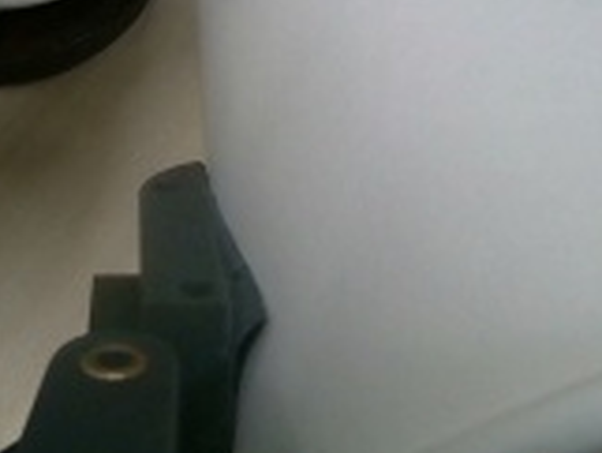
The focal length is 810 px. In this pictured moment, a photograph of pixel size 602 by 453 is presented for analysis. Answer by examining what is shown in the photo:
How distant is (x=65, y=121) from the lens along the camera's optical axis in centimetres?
19.7

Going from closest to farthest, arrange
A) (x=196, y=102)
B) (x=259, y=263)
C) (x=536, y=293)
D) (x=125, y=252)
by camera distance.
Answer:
1. (x=536, y=293)
2. (x=259, y=263)
3. (x=125, y=252)
4. (x=196, y=102)

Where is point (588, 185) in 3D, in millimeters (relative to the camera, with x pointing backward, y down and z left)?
(-67, -3, -22)

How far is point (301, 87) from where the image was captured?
8.9 centimetres

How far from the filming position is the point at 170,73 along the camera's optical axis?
0.214m

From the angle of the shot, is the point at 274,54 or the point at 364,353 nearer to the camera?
the point at 364,353

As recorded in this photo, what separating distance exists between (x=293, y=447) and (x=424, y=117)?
3.2cm

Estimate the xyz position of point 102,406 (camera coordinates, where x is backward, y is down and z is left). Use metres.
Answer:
(-0.065, 0.015, 0.016)

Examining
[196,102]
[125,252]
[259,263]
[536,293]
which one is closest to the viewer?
[536,293]

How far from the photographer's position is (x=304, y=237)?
8.1 centimetres

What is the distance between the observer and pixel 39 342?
0.170 m

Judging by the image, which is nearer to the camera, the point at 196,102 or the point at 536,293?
the point at 536,293

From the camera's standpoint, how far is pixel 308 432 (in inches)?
2.89

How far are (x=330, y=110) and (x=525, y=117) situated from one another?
0.020 m

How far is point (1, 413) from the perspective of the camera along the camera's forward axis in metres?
0.161

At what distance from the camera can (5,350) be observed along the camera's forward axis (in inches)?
6.57

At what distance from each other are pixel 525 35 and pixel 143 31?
159mm

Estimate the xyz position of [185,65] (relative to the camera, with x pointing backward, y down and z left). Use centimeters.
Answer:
(-21.6, -4.4, 3.2)

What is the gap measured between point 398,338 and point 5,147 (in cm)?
14.6

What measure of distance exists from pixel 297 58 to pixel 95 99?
12.4 cm

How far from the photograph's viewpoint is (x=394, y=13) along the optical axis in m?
0.085

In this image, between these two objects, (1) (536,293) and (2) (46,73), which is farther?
(2) (46,73)
